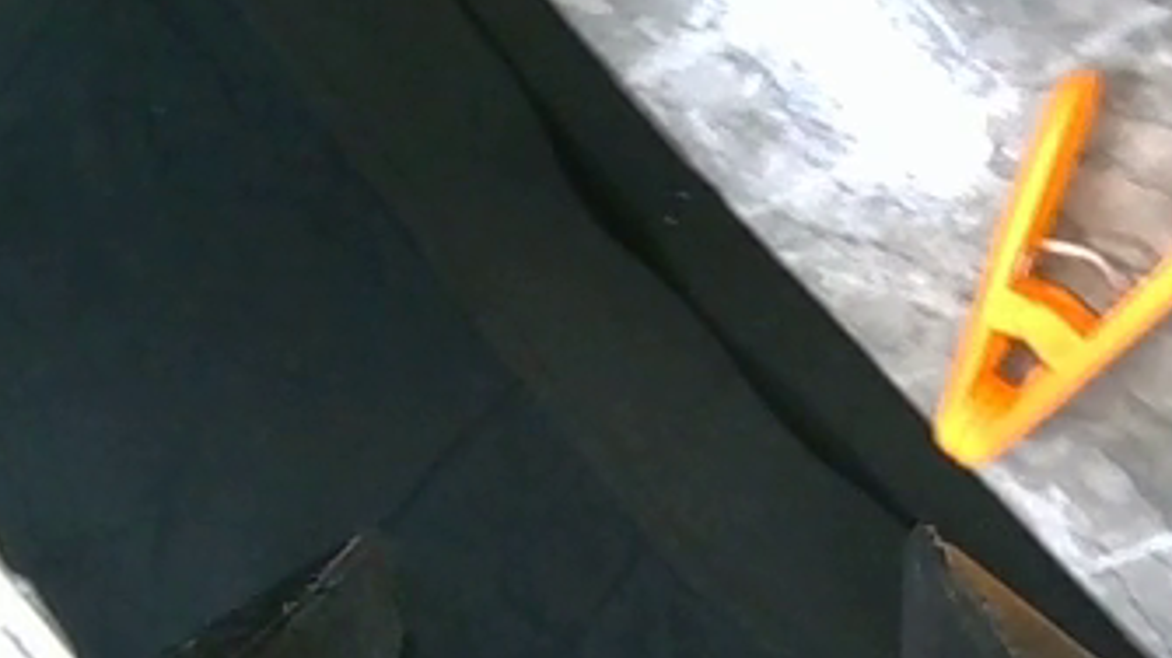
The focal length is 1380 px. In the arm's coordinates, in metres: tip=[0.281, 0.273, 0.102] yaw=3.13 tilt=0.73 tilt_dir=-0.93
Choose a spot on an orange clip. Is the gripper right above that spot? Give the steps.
Orange clip: pixel (1033, 344)
Going straight down, the gripper lands at: (928, 360)
Offset right in the picture: about 0.021 m
Offset up in the picture: about 0.008 m
Picture right, in the arm's axes = (cos(yaw), sin(yaw)) = (cos(3.13), sin(3.13)) = (-1.000, 0.012)
Picture up, in the arm's axes = (-sin(yaw), cos(yaw)) = (-0.012, -1.000)
Move = offset right * picture right + offset up * picture up = 0.021 * (-1.000, 0.012) + 0.008 * (-0.012, -1.000) = (-0.021, -0.008) m
Goal = tip + move = (0.281, 0.273) + (-0.021, -0.008) = (0.260, 0.265) m
Distance to move = sqrt((-0.021)^2 + (-0.008)^2) = 0.022 m
Lined up (within 0.02 m)? 0.022 >= 0.02, so no
